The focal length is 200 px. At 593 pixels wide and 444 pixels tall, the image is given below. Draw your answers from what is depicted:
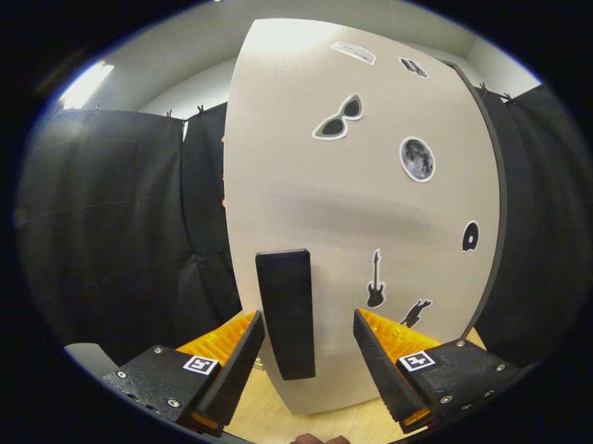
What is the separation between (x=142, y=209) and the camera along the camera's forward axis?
2.567 ft

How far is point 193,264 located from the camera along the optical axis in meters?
0.94

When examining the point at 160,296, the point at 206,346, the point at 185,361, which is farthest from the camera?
the point at 160,296

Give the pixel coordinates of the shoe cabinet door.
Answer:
(362, 203)

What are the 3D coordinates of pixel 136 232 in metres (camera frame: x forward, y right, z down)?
(0.740, -0.761, 0.048)

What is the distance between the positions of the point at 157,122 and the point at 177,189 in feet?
1.74

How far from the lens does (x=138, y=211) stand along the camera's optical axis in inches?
29.90

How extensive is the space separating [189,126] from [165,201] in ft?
1.81

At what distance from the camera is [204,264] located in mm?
955

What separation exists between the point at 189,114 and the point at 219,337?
1.45 metres

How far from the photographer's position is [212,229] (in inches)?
36.68

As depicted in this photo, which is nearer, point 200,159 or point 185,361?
point 185,361

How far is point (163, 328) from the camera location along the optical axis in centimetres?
71.0

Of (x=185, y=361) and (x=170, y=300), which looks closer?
(x=185, y=361)

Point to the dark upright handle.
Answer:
[286,311]

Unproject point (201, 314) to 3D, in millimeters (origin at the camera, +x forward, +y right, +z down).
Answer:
(886, -517, 555)

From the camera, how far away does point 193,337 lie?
2.664 feet

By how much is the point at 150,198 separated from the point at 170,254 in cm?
33.9

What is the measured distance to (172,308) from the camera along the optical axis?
0.79 m
